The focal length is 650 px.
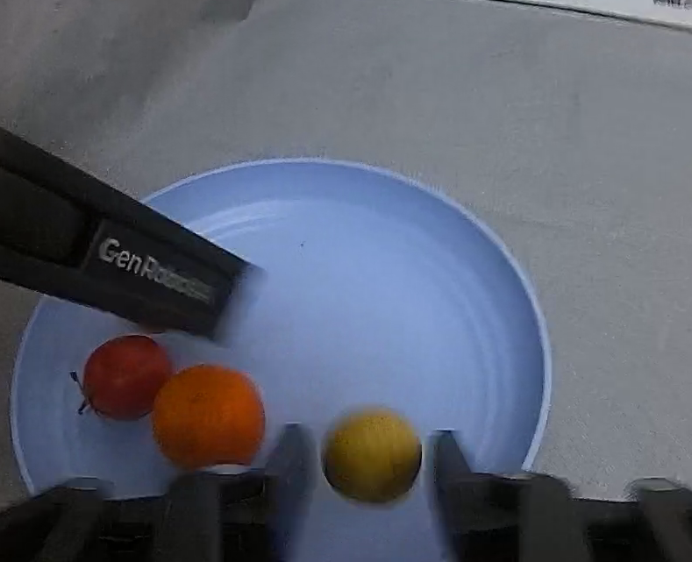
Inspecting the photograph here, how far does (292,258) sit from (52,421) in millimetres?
122

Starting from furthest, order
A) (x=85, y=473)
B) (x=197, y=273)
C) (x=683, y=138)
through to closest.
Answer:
(x=683, y=138) → (x=85, y=473) → (x=197, y=273)

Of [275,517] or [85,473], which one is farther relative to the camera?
[85,473]

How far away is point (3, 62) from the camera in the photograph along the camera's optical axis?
278 millimetres

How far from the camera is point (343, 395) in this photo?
242 millimetres

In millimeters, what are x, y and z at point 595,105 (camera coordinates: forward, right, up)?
(356, 145, 103)

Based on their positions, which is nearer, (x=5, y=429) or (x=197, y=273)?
(x=197, y=273)

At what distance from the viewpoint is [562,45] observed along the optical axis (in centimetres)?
39.7

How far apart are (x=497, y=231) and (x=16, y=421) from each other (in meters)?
0.224

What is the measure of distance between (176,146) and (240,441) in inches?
7.63

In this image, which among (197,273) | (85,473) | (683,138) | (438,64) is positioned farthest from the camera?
(438,64)

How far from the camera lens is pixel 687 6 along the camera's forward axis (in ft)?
1.397

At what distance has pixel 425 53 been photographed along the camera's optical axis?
1.312 ft

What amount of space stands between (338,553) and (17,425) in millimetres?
124

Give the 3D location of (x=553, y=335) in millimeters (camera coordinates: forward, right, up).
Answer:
(264, 86, -23)

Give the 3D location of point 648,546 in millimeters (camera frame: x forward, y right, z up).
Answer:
(75, 40, -35)

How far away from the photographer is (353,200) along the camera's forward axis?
29.2cm

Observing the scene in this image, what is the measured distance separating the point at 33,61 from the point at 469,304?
239 mm

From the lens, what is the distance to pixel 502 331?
0.242m

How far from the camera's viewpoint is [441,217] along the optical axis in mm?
274

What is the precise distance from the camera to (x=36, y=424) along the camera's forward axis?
22.6 cm

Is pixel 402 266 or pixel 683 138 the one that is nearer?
pixel 402 266

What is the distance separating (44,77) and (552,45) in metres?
0.309
